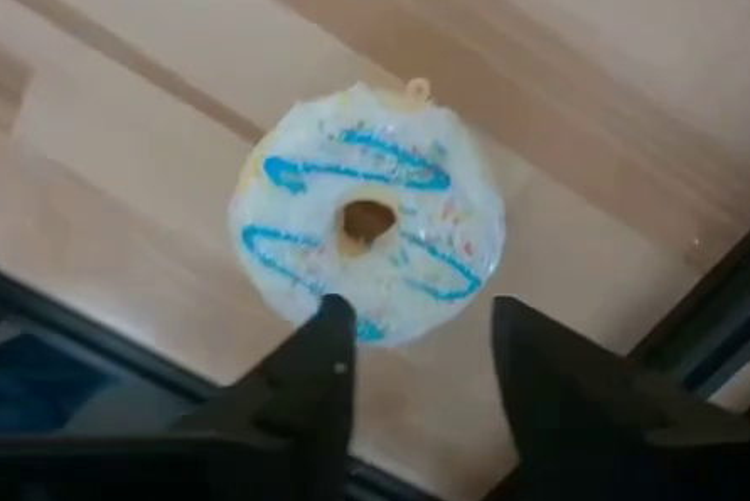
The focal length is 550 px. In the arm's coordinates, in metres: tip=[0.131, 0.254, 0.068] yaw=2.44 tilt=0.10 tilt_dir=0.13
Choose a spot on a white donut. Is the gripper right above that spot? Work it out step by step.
White donut: pixel (364, 144)
Going straight down, the gripper lands at: (426, 232)
Gap right in the image ≈ -0.016 m
Gap up in the image ≈ 0.025 m
Image right, in the arm's axes = (cos(yaw), sin(yaw)) = (cos(2.44), sin(2.44)) = (-0.764, 0.645)
Image up, in the arm's axes = (-sin(yaw), cos(yaw)) = (-0.645, -0.764)
Move = gap right · image right + gap up · image up = -0.016 · (-0.764, 0.645) + 0.025 · (-0.645, -0.764) = (-0.004, -0.029) m
New position = tip + move = (0.131, 0.254) + (-0.004, -0.029) = (0.127, 0.225) m
Length of the move = √((-0.004)² + (-0.029)²) = 0.029 m
Lined up (within 0.02 m)? 0.029 ≥ 0.02, so no
